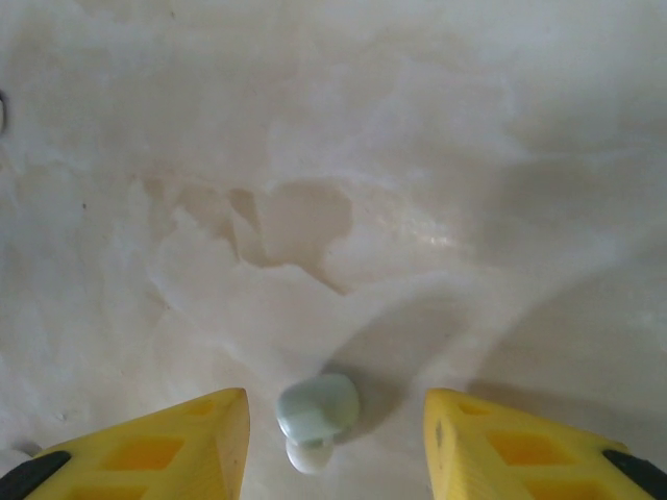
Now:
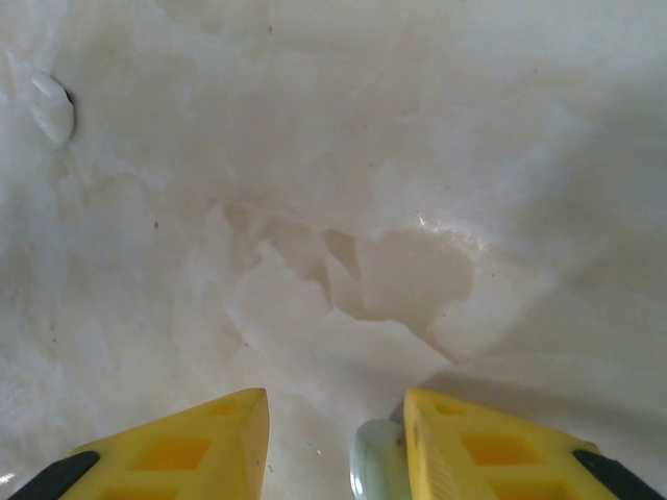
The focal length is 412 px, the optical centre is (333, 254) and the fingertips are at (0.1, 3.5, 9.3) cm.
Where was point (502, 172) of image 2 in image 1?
[367, 119]
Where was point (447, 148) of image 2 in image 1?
[322, 103]
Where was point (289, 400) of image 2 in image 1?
[208, 352]
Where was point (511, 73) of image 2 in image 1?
[368, 32]
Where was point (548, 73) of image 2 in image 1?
[397, 29]
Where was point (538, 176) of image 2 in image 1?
[395, 119]
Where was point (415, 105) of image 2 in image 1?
[294, 69]
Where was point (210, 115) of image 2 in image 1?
[125, 98]
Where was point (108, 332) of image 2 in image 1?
[46, 317]
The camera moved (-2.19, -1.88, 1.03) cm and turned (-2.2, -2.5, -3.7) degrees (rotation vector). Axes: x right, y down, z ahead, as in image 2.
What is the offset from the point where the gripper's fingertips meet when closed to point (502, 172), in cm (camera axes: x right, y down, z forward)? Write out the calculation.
In image 1: (367, 119)
Lens distortion: small
With the camera's turn undone = (367, 119) rotated by (2.2, 2.5, 3.7) degrees = (395, 104)
Parallax in x = 395 - 502 = -107 px
Pixels from centre = 395 - 333 = 62 px
Depth = (focal length * move right - pixels from centre * move ahead) / parallax = (412 * (-2.19) - 62 * 1.03) / (-107) = (-902.28 - 63.86) / (-107) = -966.14 / (-107) = 9.0 cm
Right of the camera = (x - centre x) * depth / focal length = (502 - 333) * 9.0 / 412 = 3.7 cm
Down from the camera = (y - centre y) * depth / focal length = (172 - 254) * 9.0 / 412 = -1.8 cm
Offset = (right, down, depth) - fingertips = (3.7, -1.8, 9.0) - (0.1, 3.5, 9.3) = (3.6, -5.3, -0.3) cm
Would closing now pinch that exact spot? no
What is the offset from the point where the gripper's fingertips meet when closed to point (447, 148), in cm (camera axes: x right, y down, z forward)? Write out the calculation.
In image 1: (322, 103)
Lens distortion: small
With the camera's turn undone = (322, 103) rotated by (2.2, 2.5, 3.7) degrees = (350, 85)
Parallax in x = 350 - 447 = -97 px
Pixels from centre = 350 - 333 = 17 px
Depth = (focal length * move right - pixels from centre * move ahead) / parallax = (412 * (-2.19) - 17 * 1.03) / (-97) = (-902.28 - 17.51) / (-97) = -919.79 / (-97) = 9.5 cm
Right of the camera = (x - centre x) * depth / focal length = (447 - 333) * 9.5 / 412 = 2.6 cm
Down from the camera = (y - centre y) * depth / focal length = (148 - 254) * 9.5 / 412 = -2.4 cm
Offset = (right, down, depth) - fingertips = (2.6, -2.4, 9.5) - (0.1, 3.5, 9.3) = (2.5, -5.9, 0.2) cm
Would closing now pinch that exact spot? no
